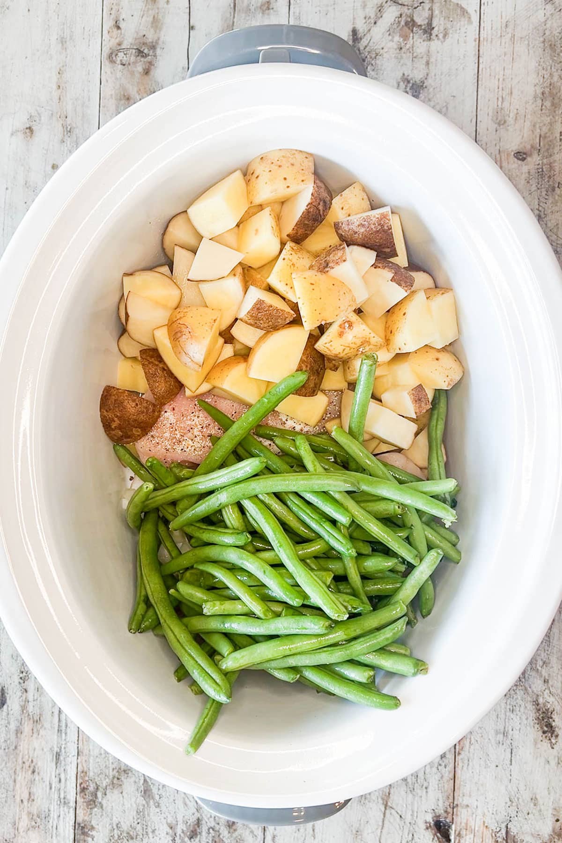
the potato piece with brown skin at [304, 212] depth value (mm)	427
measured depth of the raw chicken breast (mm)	455
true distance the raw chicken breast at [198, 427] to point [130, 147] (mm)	137
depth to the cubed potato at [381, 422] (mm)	441
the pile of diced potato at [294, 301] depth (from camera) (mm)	436
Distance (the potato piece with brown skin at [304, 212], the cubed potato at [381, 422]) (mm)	106
